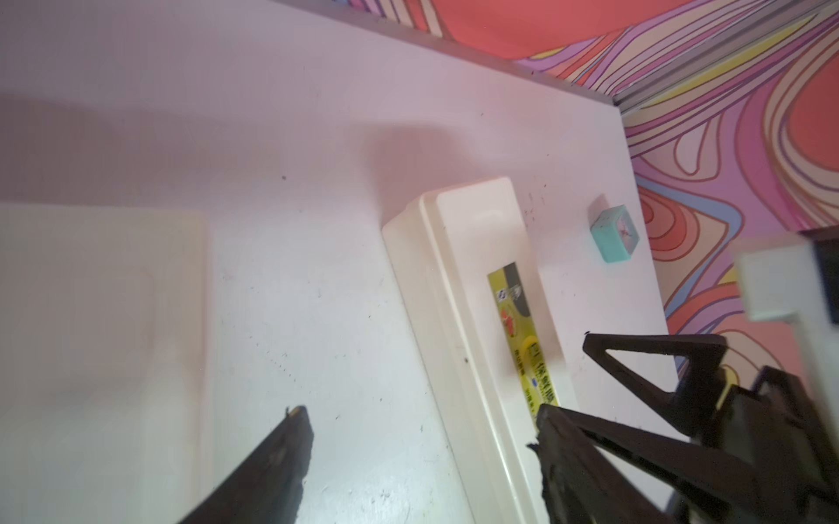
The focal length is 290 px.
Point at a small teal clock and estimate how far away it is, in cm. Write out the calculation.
Location: (613, 230)
Opposite edges: (604, 211), (627, 259)
Apparent size = √((627 − 604)² + (259 − 211)²) = 53 px
Real size ≈ 7.3 cm
Distance = focal length × real size ÷ apparent size = 290 × 7.3 ÷ 53 = 39.9 cm
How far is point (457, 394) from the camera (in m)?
0.231
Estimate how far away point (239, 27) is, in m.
0.228
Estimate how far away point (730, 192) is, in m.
0.469
